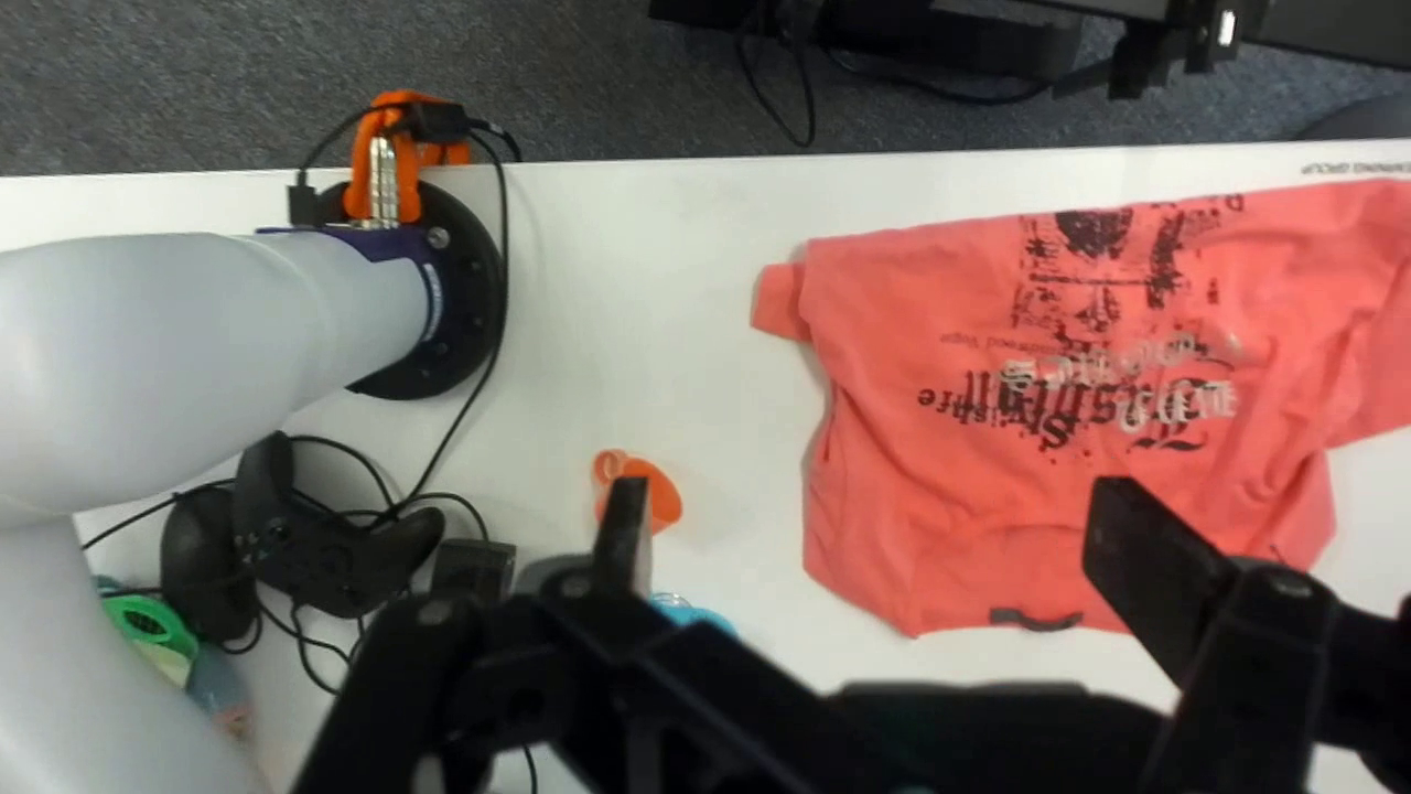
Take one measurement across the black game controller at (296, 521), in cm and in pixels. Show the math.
Actual size ~ 13.6 cm
Endpoints: (232, 490), (409, 577)
Size in the image = sqrt((409 - 232)**2 + (577 - 490)**2) = 197 px
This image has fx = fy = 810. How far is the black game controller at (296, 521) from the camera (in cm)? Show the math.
Depth = focal length * actual size / size in the image = 810 * 13.6 / 197 = 55.9 cm
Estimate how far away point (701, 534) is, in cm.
62.4
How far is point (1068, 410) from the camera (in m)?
0.57
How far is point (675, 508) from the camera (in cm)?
60.4
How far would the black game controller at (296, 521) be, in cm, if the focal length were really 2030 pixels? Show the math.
Depth = focal length * actual size / size in the image = 2030 * 13.6 / 197 = 140.1 cm
